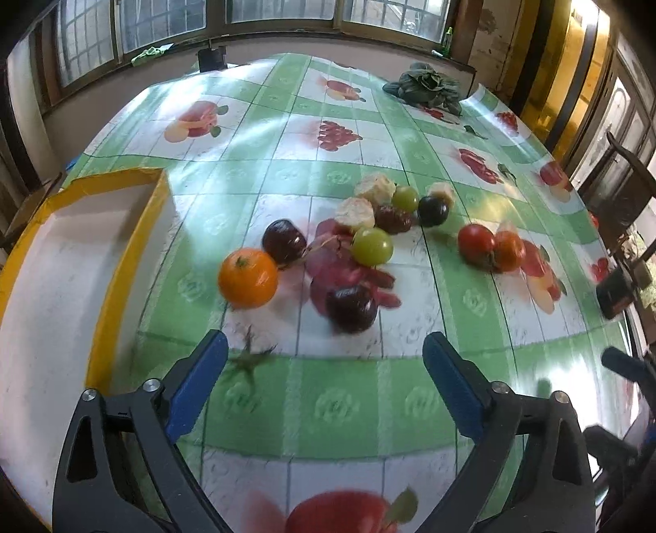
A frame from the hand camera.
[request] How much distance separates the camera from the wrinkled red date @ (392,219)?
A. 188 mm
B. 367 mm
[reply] A
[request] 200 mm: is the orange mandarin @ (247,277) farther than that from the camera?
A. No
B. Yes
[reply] A
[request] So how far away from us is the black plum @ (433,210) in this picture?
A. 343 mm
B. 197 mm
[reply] B
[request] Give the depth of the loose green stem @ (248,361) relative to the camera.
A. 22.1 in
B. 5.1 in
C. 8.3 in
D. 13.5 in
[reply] B
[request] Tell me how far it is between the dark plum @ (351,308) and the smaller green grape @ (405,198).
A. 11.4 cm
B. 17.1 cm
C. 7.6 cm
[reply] A
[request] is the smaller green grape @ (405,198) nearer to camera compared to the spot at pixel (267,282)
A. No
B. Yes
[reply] A
